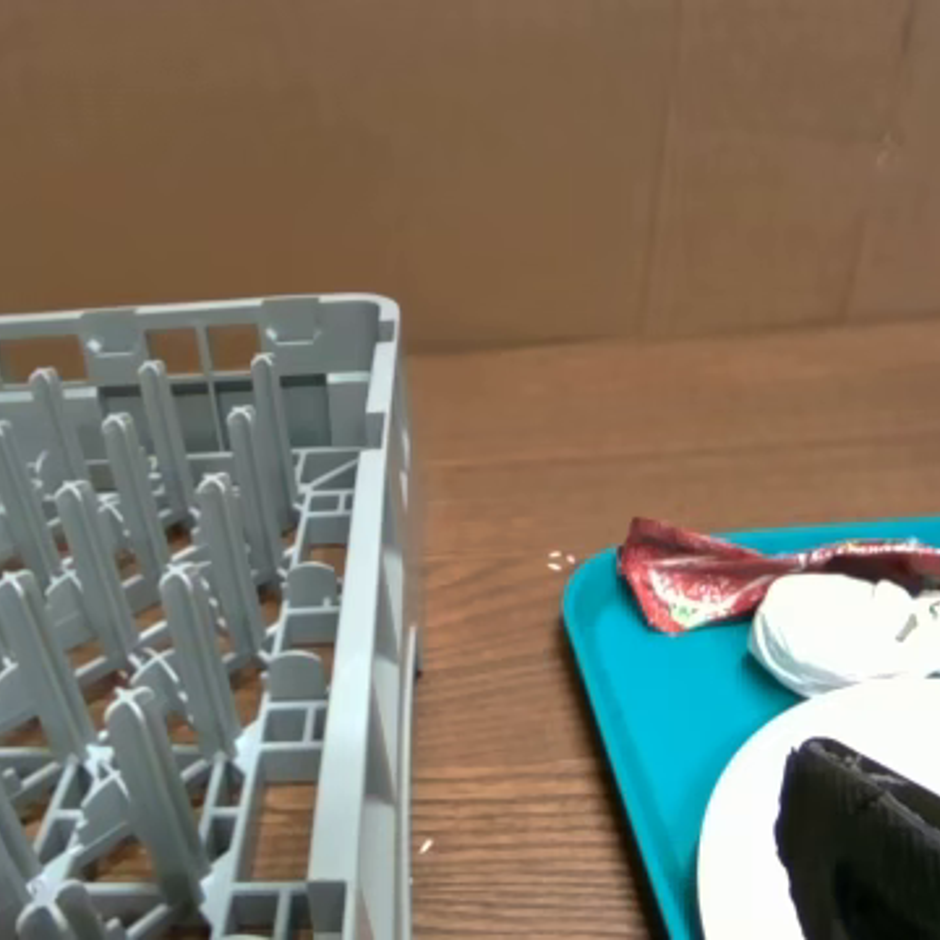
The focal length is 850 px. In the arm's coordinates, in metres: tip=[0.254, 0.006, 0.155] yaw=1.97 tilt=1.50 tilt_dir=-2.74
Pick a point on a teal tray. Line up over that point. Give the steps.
Teal tray: at (638, 758)
Going straight down, the gripper lands: below the picture
Gap right in the picture ≈ 0.080 m
Gap up in the picture ≈ 0.138 m
Picture right, in the arm's axes = (cos(yaw), sin(yaw)) = (cos(1.97), sin(1.97)) = (-0.389, 0.921)
Picture up, in the arm's axes = (-sin(yaw), cos(yaw)) = (-0.921, -0.389)
Move = gap right × picture right + gap up × picture up = 0.080 × (-0.389, 0.921) + 0.138 × (-0.921, -0.389) = (-0.158, 0.020) m
New position = tip + move = (0.254, 0.006) + (-0.158, 0.020) = (0.096, 0.026) m
Length of the move = √((-0.158)² + 0.020²) = 0.159 m
Lined up already (within 0.02 m)? 0.159 ≥ 0.02, so no
